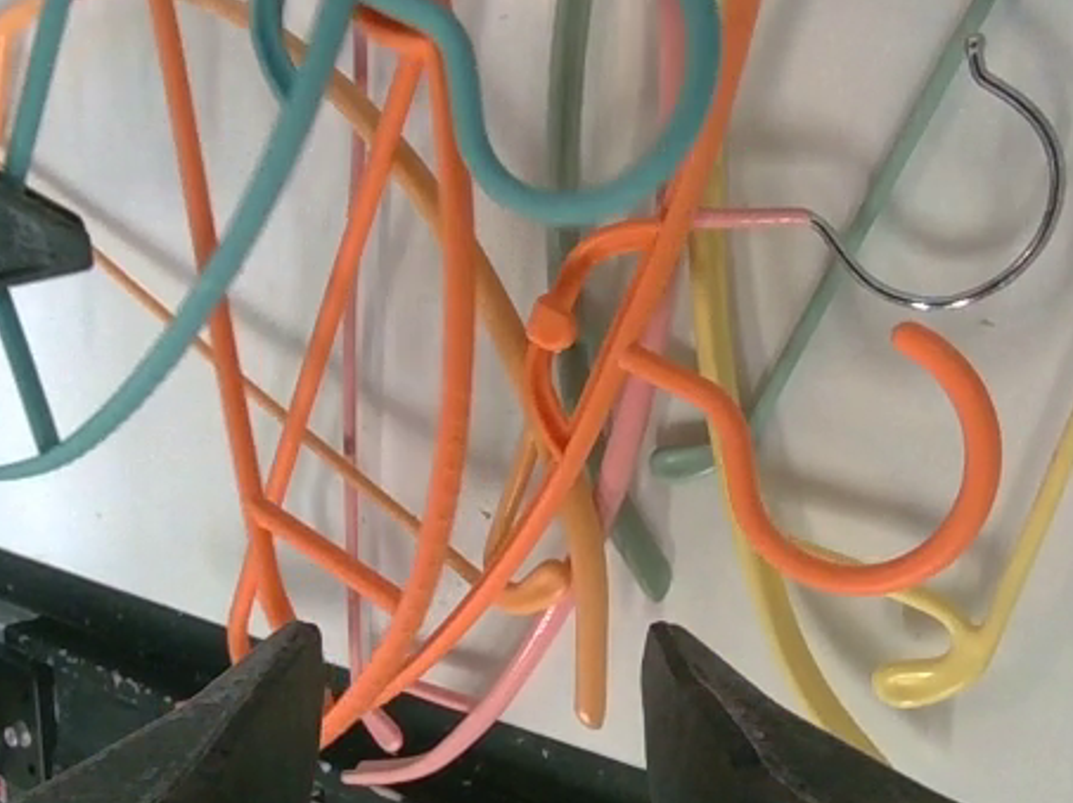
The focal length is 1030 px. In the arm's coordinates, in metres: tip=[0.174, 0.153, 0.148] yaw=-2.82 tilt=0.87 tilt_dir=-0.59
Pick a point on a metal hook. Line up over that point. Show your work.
Metal hook: at (991, 84)
Spot straight below the gripper: (747, 509)
Gap right in the image ~ 0.034 m
Gap up in the image ~ 0.090 m
Image right, in the arm's axes = (cos(yaw), sin(yaw)) = (cos(-2.82), sin(-2.82)) = (-0.949, -0.316)
Image up, in the arm's axes = (-sin(yaw), cos(yaw)) = (0.316, -0.949)
Move = gap right * image right + gap up * image up = 0.034 * (-0.949, -0.316) + 0.090 * (0.316, -0.949) = (-0.004, -0.096) m
Target = tip + move = (0.174, 0.153) + (-0.004, -0.096) = (0.170, 0.057) m
Length of the move = sqrt((-0.004)**2 + (-0.096)**2) = 0.096 m
Lined up before moving (within 0.02 m)? 0.096 >= 0.02, so no
